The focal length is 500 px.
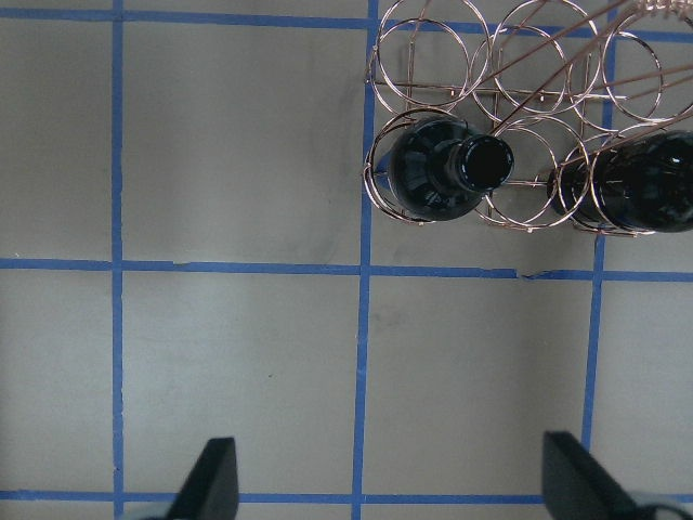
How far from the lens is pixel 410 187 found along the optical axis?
32.8 cm

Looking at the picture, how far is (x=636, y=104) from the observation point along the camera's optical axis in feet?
1.64

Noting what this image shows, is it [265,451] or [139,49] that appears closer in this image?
[139,49]

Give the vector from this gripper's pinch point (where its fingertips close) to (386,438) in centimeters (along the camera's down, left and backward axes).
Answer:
(12.8, -2.3, -35.8)

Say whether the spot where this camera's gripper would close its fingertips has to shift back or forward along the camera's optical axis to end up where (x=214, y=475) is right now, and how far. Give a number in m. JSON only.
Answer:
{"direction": "back", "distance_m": 0.038}

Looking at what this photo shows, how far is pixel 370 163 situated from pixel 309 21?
0.15 metres

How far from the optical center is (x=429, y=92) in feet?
1.61

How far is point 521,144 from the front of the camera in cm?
49.7

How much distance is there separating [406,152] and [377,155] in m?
0.17

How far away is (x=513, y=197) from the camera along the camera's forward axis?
50.2cm

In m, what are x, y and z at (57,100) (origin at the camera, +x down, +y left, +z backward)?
(-0.150, 0.283, -0.478)

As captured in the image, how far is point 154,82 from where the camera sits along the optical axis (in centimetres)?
48.0

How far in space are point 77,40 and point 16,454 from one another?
1.364 feet

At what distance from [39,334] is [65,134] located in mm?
198

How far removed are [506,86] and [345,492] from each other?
0.44 m

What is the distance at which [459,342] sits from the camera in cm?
51.2

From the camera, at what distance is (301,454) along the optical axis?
0.52 m

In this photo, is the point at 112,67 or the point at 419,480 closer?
the point at 112,67

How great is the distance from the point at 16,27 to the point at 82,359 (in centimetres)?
32.5

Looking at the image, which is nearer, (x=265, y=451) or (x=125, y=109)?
(x=125, y=109)

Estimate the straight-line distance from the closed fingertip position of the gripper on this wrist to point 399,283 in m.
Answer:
0.35

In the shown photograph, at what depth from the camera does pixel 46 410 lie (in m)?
0.50

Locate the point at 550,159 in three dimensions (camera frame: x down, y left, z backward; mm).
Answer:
(-97, -197, -500)

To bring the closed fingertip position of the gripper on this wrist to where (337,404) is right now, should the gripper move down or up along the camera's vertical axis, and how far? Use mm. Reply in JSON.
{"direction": "down", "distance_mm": 91}

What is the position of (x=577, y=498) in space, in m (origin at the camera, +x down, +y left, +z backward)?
(0.060, -0.055, -0.123)
